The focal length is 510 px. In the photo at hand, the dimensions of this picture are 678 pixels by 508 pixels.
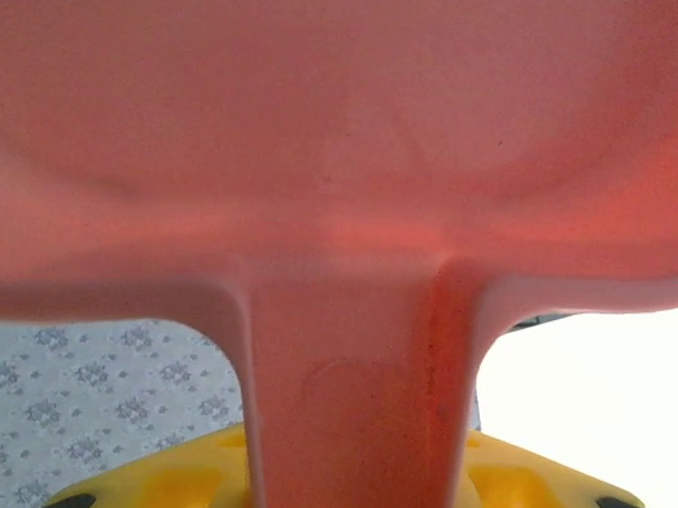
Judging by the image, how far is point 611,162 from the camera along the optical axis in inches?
3.29

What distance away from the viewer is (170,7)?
0.077 m

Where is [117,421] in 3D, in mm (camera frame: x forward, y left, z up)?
(788, 347, -263)

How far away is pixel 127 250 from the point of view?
0.066m

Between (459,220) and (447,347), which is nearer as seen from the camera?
(447,347)

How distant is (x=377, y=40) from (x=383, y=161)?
19mm

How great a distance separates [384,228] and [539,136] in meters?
0.032

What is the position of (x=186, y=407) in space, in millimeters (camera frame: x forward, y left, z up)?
(827, 250, -251)

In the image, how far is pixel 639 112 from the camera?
84 mm

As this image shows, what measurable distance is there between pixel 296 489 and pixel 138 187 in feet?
0.171

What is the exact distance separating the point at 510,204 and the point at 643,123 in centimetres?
2.6

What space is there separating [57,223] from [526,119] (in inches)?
2.95

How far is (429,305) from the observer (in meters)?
0.061

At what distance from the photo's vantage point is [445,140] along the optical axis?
0.278ft

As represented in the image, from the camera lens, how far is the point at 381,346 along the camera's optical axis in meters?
0.061

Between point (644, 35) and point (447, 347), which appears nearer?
point (447, 347)

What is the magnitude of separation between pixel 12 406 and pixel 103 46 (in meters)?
0.850

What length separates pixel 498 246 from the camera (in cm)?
7.3

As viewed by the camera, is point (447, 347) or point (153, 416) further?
point (153, 416)

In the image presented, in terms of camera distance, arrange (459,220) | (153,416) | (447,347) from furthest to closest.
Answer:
(153,416), (459,220), (447,347)

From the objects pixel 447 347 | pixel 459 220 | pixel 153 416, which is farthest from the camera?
pixel 153 416

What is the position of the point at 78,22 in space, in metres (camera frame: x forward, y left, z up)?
(0.076, 0.040, 0.035)

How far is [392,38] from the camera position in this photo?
0.082 m
